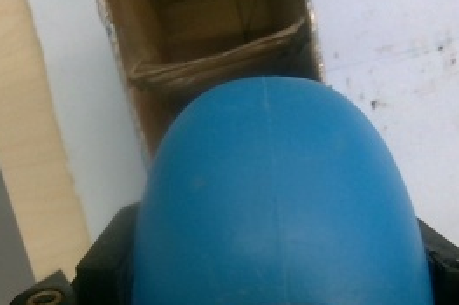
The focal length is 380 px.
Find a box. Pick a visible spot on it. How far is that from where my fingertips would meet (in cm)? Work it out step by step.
Where the fingertips would meet: pixel (254, 226), depth ≈ 11.4 cm
Box: pixel (198, 39), depth ≈ 35.1 cm
Ahead = object depth - fingertip depth = 35.1 - 11.4 = 23.7 cm
Right of the fingertips ≈ -3.2 cm
Down from the fingertips ≈ -15.8 cm
Total distance = sqrt(ahead^2 + right^2 + down^2) = sqrt(23.7^2 + (-3.2)^2 + (-15.8)^2) = 28.7 cm
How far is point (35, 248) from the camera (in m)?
0.420
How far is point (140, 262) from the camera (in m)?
0.078
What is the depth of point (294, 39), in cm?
20.0
